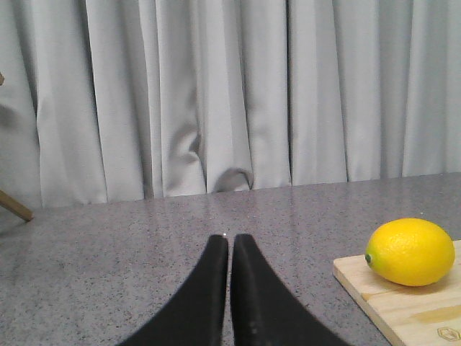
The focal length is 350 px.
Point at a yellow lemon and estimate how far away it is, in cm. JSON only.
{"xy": [410, 251], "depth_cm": 32.9}
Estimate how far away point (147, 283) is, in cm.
42.6
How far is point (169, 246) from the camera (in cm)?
51.8
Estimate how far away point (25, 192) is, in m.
0.714
